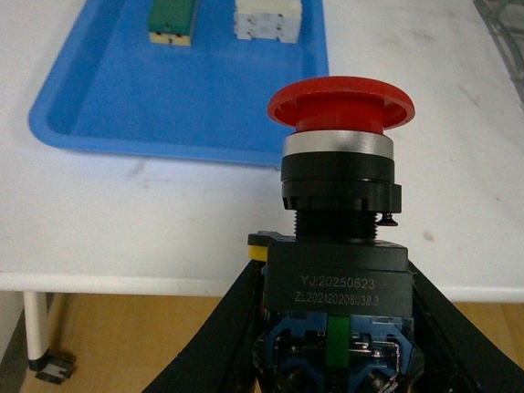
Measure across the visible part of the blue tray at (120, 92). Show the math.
Physical size ≈ 26.2 cm
Edges: (64, 45), (327, 67)
Size in the image = sqrt((327 - 64)^2 + (67 - 45)^2) = 264 px
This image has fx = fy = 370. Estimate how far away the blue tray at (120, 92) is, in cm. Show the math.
Distance from the camera = focal length * physical size / size in the image = 370 * 26.2 / 264 = 36.7 cm
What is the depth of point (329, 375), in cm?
6.9
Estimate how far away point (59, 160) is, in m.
0.315
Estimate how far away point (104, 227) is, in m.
0.289
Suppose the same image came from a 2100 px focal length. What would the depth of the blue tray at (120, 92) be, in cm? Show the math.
Distance from the camera = focal length * physical size / size in the image = 2100 * 26.2 / 264 = 208.4 cm
